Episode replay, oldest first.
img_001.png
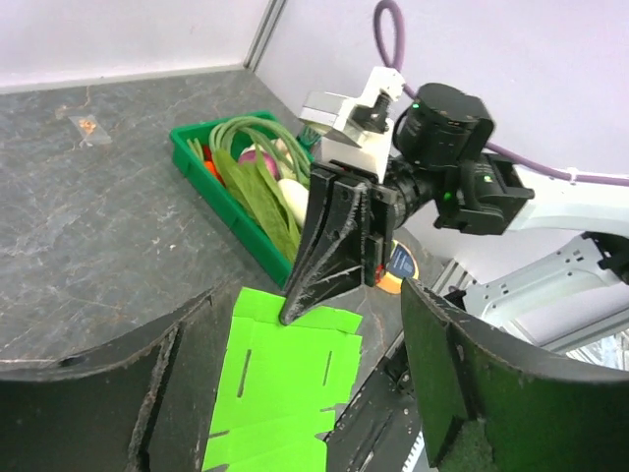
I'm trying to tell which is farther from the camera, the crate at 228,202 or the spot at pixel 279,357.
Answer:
The crate at 228,202 is the more distant one.
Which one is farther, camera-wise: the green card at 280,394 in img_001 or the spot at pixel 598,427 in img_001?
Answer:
The green card at 280,394 in img_001 is deeper.
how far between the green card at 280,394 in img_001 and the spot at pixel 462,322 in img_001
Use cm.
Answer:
About 25.1 centimeters, straight-line.
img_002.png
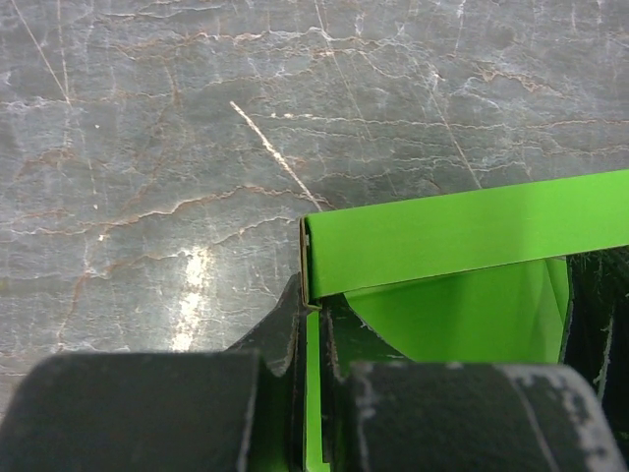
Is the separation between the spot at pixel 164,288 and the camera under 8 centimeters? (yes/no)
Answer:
No.
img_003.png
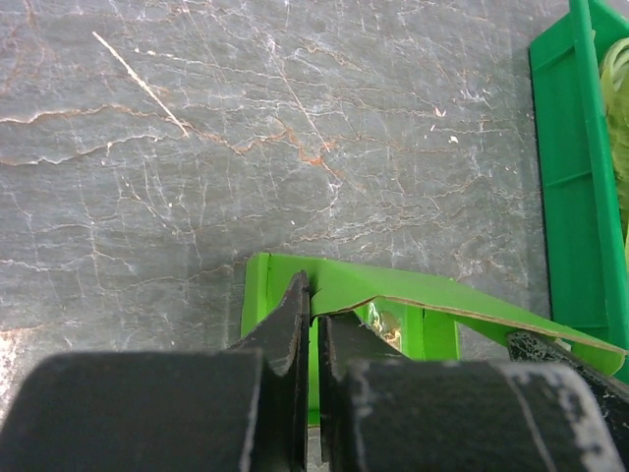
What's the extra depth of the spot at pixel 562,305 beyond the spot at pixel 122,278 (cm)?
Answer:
Around 13.1 centimeters deeper.
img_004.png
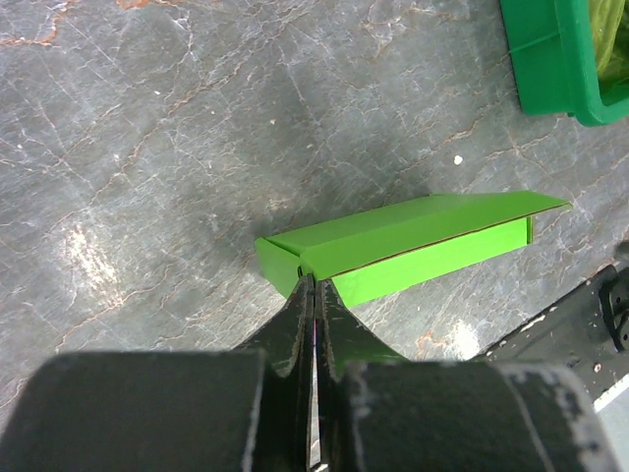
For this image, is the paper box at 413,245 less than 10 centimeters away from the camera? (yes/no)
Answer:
No.
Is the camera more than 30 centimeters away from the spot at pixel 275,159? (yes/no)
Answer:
No.
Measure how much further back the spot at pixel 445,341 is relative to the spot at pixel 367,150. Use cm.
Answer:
Around 4.1 centimeters, I think.
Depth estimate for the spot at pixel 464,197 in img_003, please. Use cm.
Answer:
Somewhere near 30.5 centimeters.
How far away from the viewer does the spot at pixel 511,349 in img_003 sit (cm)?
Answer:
The camera is 18.8 centimeters from the spot at pixel 511,349 in img_003.
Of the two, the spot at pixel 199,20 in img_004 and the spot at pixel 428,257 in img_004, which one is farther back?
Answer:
The spot at pixel 199,20 in img_004 is further.
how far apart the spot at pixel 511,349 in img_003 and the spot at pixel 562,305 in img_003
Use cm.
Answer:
I get 16.2 centimeters.
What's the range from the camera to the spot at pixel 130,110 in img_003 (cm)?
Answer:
It's about 19.9 centimeters away.
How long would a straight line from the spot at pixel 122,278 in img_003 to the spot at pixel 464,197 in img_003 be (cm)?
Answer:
24.7 centimeters
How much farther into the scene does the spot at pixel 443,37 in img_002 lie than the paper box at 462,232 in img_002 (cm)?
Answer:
The spot at pixel 443,37 in img_002 is 8.9 centimeters farther back.
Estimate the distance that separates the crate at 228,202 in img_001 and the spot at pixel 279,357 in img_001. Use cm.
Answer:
approx 35.3 centimeters
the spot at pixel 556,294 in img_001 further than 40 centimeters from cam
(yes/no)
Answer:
Yes.
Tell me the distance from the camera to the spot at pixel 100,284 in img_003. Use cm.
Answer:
17.6 centimeters from the camera.
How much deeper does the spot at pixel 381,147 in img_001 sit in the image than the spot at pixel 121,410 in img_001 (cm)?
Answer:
The gap is 22.4 centimeters.
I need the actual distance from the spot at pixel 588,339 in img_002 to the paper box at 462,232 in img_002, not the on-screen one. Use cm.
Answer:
It's about 8.6 centimeters.
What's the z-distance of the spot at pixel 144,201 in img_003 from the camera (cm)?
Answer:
19.3 centimeters from the camera.
